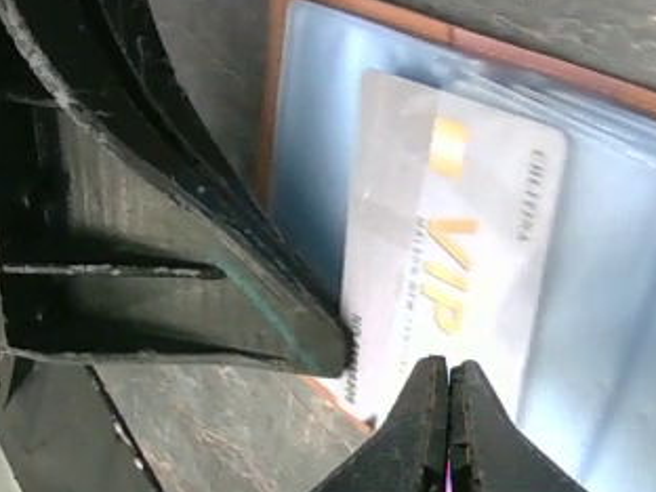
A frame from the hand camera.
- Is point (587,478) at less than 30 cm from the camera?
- yep
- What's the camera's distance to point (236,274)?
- It's about 19.5 cm away.
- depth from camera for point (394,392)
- Close to 19.2 cm.
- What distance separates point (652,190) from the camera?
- Maybe 13.7 cm.
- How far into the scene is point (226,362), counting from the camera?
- That's 20.4 cm.
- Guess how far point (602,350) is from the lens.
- That's 14.9 cm.
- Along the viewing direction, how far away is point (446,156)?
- It's about 16.5 cm away.
